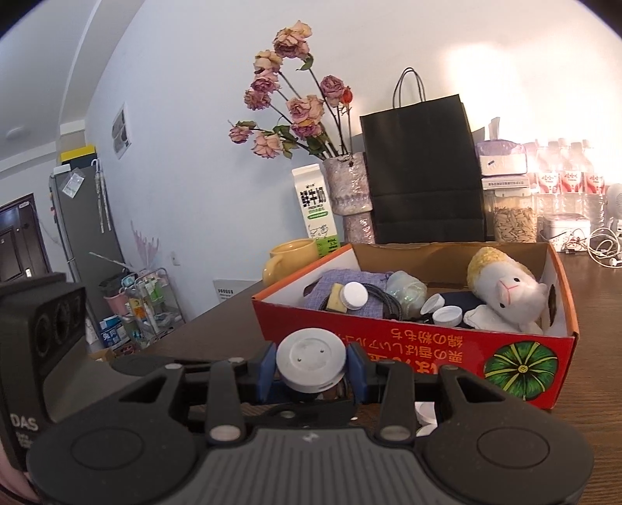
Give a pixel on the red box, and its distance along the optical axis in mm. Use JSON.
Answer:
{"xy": [389, 346], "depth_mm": 228}

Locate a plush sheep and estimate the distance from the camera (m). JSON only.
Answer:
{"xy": [505, 291], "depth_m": 0.214}

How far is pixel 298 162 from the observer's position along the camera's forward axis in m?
0.862

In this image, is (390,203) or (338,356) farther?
(390,203)

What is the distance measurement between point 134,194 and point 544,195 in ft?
7.115

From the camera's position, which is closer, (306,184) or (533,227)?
(533,227)

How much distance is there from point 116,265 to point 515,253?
285.2cm

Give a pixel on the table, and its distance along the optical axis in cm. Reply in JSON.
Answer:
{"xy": [218, 323], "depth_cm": 47.9}

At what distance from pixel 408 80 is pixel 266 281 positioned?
587 millimetres

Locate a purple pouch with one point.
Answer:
[372,279]

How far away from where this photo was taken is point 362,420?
0.214 meters

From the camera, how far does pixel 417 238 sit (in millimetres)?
614

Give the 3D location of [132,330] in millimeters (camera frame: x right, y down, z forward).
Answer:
(-1412, 399, 1941)

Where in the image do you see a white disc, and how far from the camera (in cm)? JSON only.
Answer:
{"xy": [311, 363], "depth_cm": 13.5}

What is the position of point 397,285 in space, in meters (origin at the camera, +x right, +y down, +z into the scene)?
(0.097, 0.006, 0.318)

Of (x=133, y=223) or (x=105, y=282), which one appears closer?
(x=133, y=223)

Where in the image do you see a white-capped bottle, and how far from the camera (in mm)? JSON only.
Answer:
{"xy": [352, 297], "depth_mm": 303}

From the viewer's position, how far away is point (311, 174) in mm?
672

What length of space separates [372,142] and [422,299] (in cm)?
44.2

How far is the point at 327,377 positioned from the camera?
12.9 cm

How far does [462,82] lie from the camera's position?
48.6cm

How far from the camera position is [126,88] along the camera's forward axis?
133.1 centimetres

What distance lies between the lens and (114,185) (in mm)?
1900
